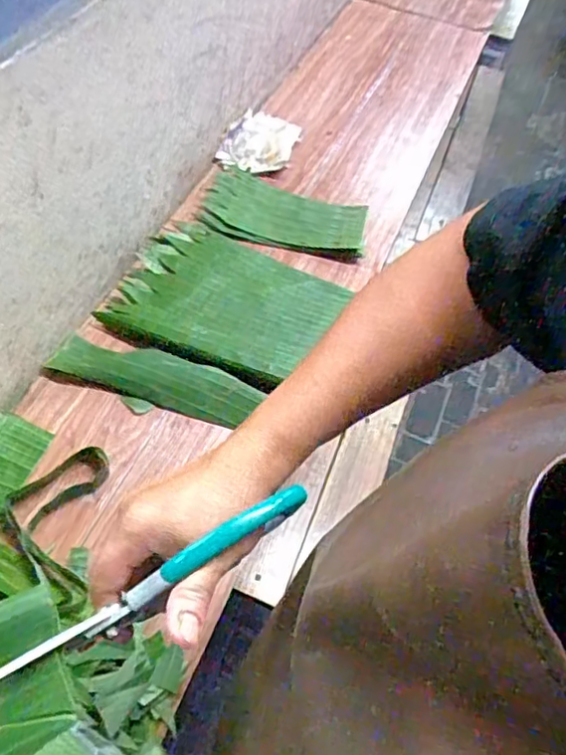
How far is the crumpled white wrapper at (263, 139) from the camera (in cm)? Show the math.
Edge pixels: (228, 131), (290, 160)
Actual size ~ 11.3 cm
Size in the image = sqrt((290 - 228)**2 + (160 - 131)**2) = 68 px
Focal length ~ 600 px
Depth = focal length * actual size / size in the image = 600 * 11.3 / 68 = 99.7 cm
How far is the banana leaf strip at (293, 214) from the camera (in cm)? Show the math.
Edge pixels: (205, 194), (363, 241)
Actual size ~ 24.4 cm
Size in the image = sqrt((363 - 205)**2 + (241 - 194)**2) = 165 px
Depth = focal length * actual size / size in the image = 600 * 24.4 / 165 = 88.7 cm
